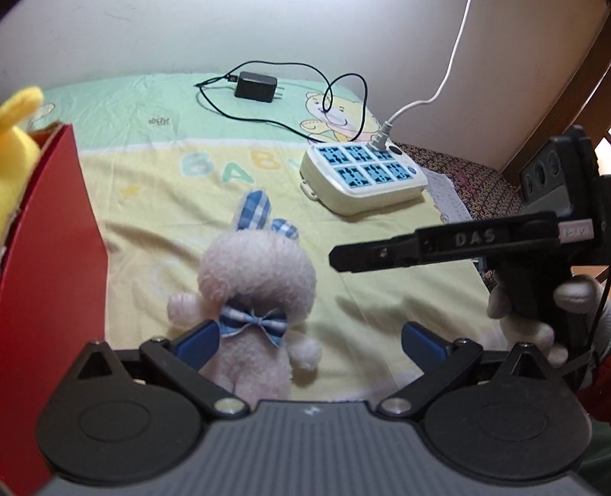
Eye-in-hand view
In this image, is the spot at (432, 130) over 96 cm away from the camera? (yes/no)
no
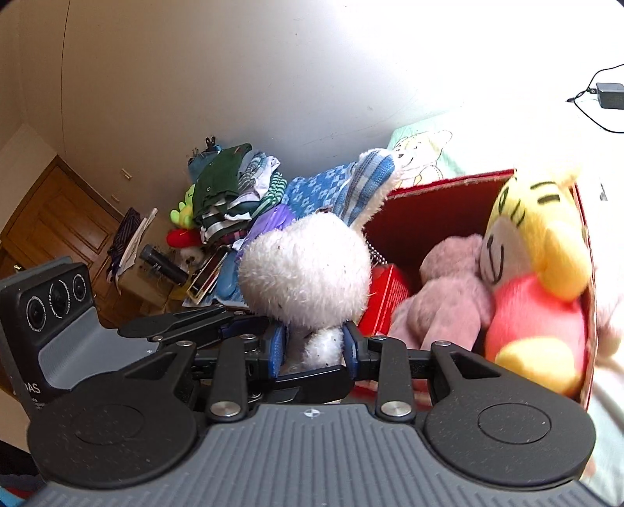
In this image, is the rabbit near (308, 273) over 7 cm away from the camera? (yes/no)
yes
